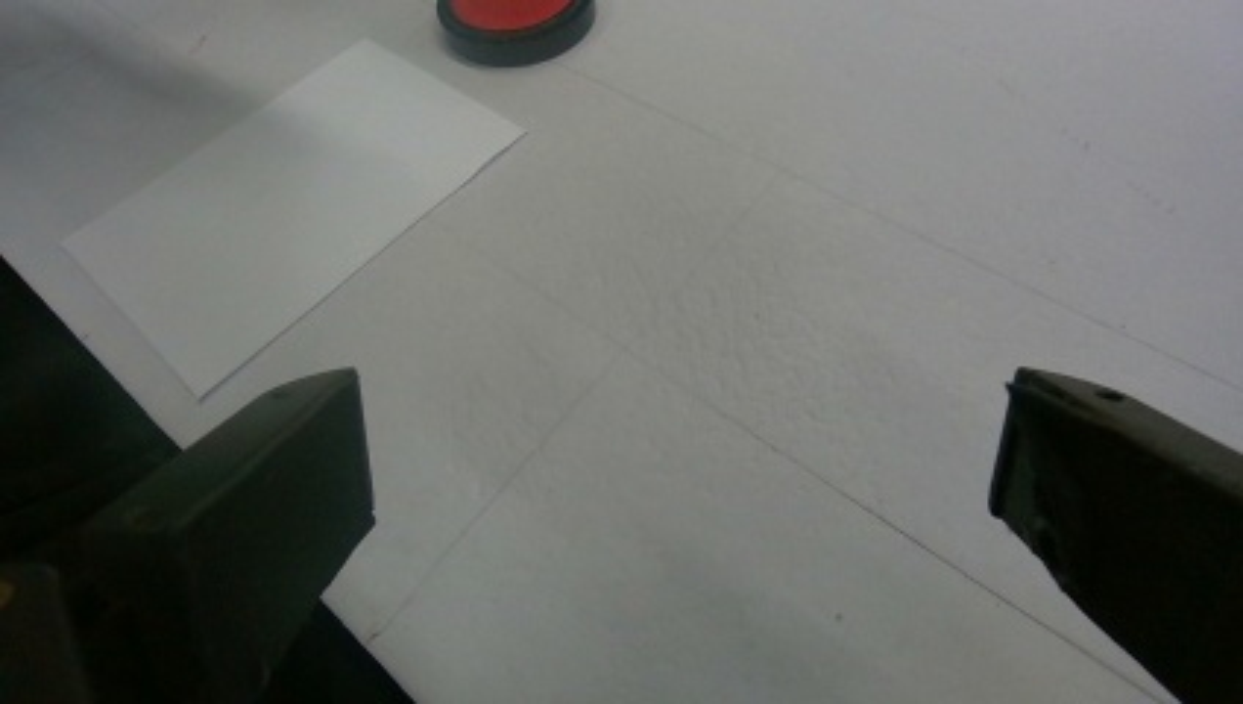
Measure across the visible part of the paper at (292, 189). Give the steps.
True size ≈ 14.7 cm
Edges: (133, 320), (430, 76)
Size in the image = √((430 - 133)² + (320 - 76)²) = 384 px
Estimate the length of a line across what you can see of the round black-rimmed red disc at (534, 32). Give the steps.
True size ≈ 5.9 cm
Edges: (447, 32), (587, 32)
Size in the image = 587 - 447 = 140 px
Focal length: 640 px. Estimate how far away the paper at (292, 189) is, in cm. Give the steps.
Distance = focal length · true size / size in the image = 640 · 14.7 / 384 = 24.5 cm
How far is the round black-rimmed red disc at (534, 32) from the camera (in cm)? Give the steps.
Distance = focal length · true size / size in the image = 640 · 5.9 / 140 = 27.0 cm
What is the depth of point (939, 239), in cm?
21.1
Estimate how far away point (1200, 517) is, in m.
0.07
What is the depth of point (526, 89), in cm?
26.2
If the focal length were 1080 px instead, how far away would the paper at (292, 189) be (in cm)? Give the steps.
Distance = focal length · true size / size in the image = 1080 · 14.7 / 384 = 41.3 cm
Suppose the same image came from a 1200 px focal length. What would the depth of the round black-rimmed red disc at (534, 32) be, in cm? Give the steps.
Distance = focal length · true size / size in the image = 1200 · 5.9 / 140 = 50.6 cm
